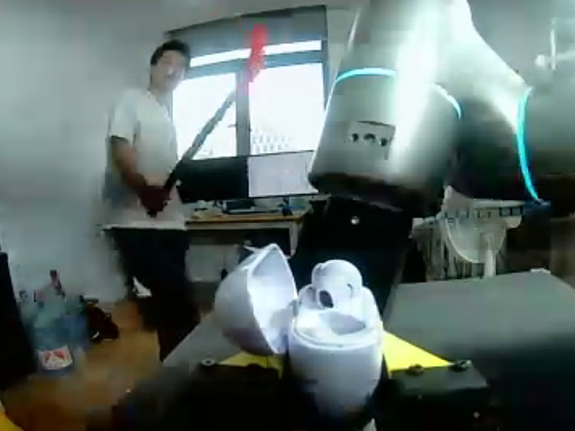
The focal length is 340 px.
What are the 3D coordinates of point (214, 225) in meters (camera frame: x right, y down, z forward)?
(-0.494, 0.066, 2.247)

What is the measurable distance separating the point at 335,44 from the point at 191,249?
2265 millimetres

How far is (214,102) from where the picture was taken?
3130mm

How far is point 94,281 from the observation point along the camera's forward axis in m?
2.479

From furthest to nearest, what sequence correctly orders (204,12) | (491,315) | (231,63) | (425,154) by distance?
1. (231,63)
2. (204,12)
3. (491,315)
4. (425,154)

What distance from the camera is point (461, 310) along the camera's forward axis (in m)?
0.487

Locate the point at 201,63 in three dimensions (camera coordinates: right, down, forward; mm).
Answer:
(-907, -1504, 3108)

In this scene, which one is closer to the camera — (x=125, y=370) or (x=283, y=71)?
(x=125, y=370)

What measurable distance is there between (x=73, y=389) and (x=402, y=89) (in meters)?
1.943

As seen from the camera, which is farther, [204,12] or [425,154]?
[204,12]

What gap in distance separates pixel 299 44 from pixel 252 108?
2.447ft

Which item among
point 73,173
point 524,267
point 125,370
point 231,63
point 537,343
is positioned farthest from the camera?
point 231,63

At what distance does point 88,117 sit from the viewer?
2432 mm

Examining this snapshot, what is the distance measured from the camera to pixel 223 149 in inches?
123.14

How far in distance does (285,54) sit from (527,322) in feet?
10.022

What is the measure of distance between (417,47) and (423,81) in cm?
2.7

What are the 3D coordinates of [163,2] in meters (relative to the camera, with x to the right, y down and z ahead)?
(-1.159, -1.845, 2.436)

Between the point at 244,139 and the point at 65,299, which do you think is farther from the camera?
the point at 244,139

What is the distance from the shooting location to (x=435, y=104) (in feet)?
0.634

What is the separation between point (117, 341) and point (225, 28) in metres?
2.840

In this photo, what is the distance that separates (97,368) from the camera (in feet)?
5.217

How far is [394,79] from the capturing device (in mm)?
196

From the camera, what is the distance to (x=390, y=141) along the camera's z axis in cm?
19.2
